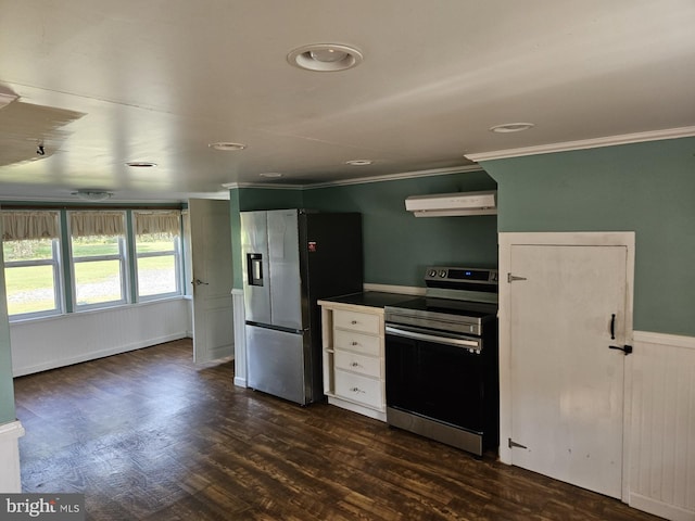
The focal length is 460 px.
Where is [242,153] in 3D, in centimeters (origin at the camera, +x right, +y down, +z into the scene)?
(-64, -65, 280)

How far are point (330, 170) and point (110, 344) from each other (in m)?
4.43

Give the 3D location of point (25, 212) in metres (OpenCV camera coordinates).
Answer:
(-3.86, -0.58, 5.50)

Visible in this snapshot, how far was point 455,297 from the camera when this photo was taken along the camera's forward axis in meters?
3.84

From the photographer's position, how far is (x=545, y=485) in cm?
290

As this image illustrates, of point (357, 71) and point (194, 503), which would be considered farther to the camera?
point (194, 503)

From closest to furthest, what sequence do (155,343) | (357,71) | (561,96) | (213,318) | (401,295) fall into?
(357,71)
(561,96)
(401,295)
(213,318)
(155,343)

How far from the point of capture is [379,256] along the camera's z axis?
15.0ft

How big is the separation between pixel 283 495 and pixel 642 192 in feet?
9.16

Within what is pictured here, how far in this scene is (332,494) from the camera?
114 inches

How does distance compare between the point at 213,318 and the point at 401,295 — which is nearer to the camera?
the point at 401,295

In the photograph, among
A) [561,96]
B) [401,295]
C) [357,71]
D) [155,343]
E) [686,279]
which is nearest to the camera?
[357,71]

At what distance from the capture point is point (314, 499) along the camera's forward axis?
2840 mm

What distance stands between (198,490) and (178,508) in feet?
0.66

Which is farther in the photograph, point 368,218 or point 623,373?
point 368,218

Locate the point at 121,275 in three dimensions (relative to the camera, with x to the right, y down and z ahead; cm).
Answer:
(-321, 21, 650)

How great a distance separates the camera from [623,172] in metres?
2.61

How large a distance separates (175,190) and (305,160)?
9.30 ft

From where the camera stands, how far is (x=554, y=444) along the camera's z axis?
295cm

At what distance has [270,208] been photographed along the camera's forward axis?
16.3ft

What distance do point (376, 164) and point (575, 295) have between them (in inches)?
65.5

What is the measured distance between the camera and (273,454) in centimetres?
343

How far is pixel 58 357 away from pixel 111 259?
4.66 feet
